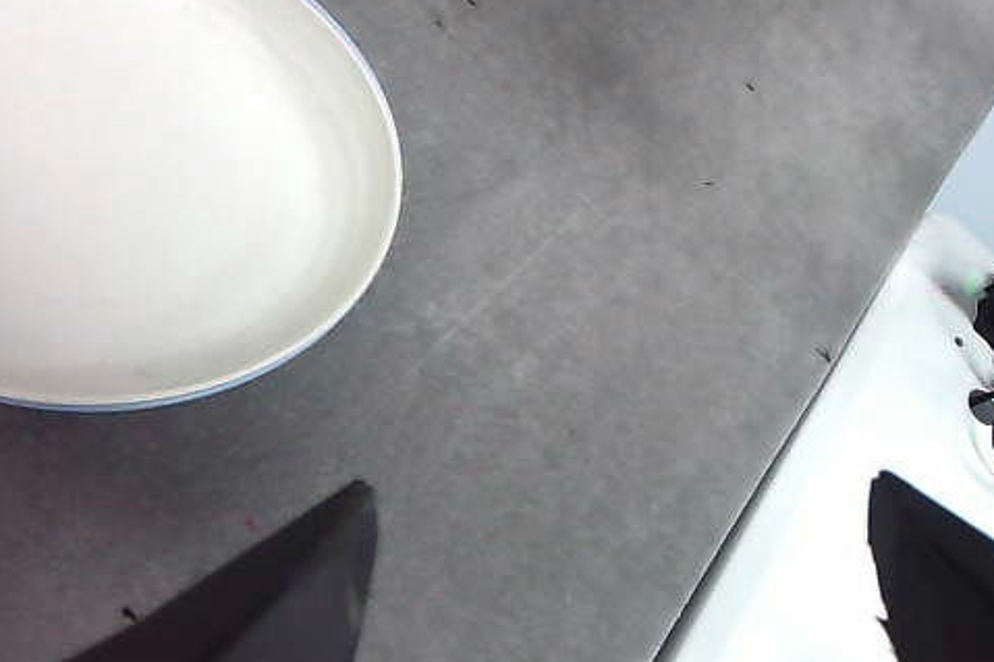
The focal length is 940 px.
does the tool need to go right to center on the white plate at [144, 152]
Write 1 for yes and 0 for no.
0
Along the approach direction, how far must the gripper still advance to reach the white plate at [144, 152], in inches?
8.9 in
